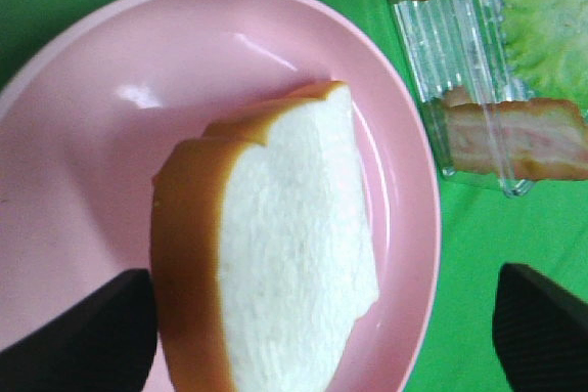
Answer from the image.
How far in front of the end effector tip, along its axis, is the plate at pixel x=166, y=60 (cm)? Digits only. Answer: 8.6
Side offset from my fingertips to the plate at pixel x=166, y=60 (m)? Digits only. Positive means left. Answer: 0.056
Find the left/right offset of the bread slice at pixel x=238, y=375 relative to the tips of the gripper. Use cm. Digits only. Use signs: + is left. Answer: 1.9
